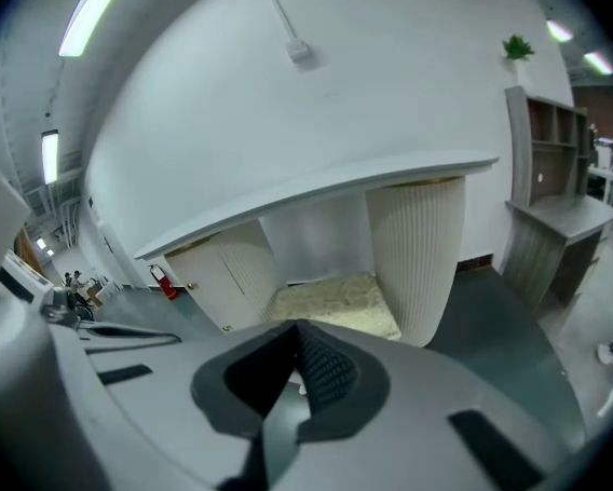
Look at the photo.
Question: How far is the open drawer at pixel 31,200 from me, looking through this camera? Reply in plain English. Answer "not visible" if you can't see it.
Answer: not visible

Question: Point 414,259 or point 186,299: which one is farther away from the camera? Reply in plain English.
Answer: The farther one is point 186,299.

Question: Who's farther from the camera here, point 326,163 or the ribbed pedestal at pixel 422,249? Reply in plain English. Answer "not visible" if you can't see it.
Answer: Point 326,163 is further away.

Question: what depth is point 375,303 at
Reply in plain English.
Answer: I'd say 0.412 m.

